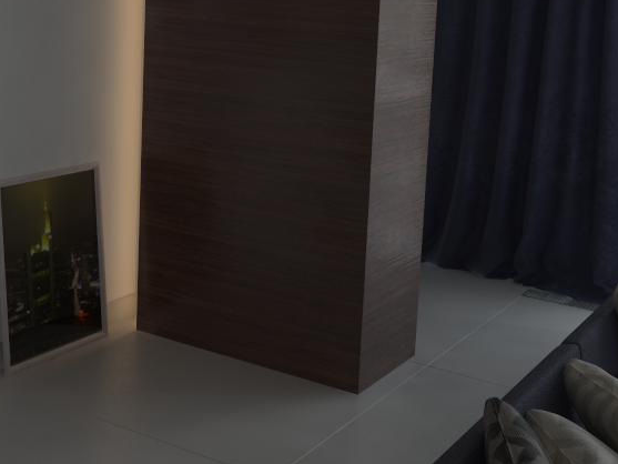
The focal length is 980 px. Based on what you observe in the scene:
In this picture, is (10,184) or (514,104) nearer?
(10,184)

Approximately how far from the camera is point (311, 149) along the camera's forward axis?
11.5 feet

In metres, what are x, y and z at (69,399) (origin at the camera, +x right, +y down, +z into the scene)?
(-0.81, 0.56, 3.49)

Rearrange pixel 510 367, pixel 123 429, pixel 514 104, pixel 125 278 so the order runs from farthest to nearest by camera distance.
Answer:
1. pixel 514 104
2. pixel 125 278
3. pixel 510 367
4. pixel 123 429

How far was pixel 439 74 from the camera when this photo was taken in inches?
193

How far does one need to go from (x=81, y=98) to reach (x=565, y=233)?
2398 mm

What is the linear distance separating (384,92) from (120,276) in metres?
1.47

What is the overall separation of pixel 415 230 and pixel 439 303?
89cm

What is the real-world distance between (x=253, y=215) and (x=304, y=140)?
377 millimetres

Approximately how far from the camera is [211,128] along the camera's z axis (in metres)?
3.73

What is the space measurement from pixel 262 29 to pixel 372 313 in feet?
3.61

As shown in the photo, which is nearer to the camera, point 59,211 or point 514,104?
point 59,211

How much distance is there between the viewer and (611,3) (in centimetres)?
437

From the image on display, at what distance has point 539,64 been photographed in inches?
185

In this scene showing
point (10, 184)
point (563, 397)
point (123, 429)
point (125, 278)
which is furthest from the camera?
point (125, 278)

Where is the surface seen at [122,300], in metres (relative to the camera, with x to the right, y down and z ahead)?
(-0.77, 0.28, 4.20)

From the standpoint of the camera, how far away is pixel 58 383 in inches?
142

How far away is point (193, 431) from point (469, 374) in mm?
1112

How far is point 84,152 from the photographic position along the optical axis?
385 cm

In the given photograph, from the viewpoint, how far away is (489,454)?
1843mm

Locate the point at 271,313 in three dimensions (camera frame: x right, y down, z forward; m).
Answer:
(-0.14, 0.30, 3.74)

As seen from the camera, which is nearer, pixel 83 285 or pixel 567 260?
pixel 83 285

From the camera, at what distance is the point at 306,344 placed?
12.1 ft
